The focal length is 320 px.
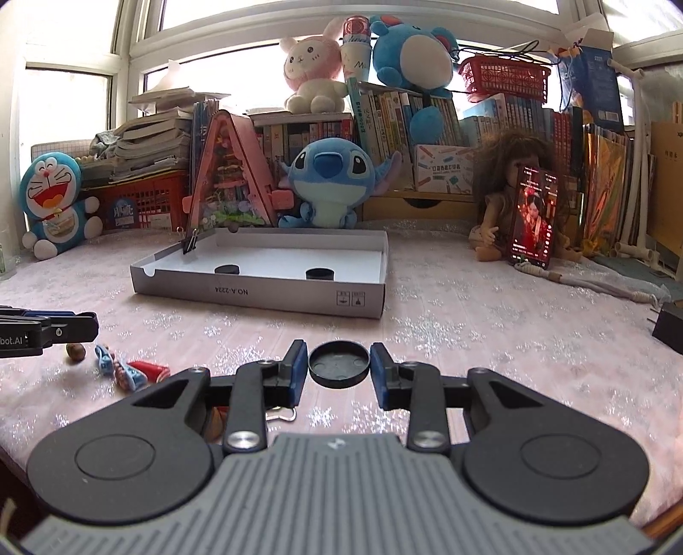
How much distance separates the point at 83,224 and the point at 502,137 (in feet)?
2.97

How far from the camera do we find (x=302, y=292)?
0.987 ft

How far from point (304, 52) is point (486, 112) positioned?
1.439 ft

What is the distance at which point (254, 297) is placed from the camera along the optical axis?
311 mm

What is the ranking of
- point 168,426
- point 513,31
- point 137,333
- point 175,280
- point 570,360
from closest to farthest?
1. point 168,426
2. point 570,360
3. point 137,333
4. point 175,280
5. point 513,31

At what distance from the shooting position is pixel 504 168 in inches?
18.66

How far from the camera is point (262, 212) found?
535 millimetres

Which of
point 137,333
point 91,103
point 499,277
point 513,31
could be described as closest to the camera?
point 137,333

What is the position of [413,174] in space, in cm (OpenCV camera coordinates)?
(15.2, -19.6, 60.6)

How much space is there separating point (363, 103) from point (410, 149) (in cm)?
14.1

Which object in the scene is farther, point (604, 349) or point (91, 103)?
point (91, 103)

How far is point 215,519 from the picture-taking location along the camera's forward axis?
35 mm

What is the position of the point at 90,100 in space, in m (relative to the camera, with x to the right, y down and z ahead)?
(-0.763, -0.527, 0.645)

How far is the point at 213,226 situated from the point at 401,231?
35.3 centimetres

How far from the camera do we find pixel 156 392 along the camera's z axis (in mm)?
72

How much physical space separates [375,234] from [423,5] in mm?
665

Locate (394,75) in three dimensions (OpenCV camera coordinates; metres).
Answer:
(0.119, -0.415, 0.575)

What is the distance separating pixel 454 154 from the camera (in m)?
0.58

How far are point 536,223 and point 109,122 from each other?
1.18m

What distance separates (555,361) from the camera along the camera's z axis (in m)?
0.22

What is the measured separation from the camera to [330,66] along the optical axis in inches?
24.70

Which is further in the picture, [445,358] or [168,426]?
[445,358]

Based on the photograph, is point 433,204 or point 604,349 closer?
point 604,349
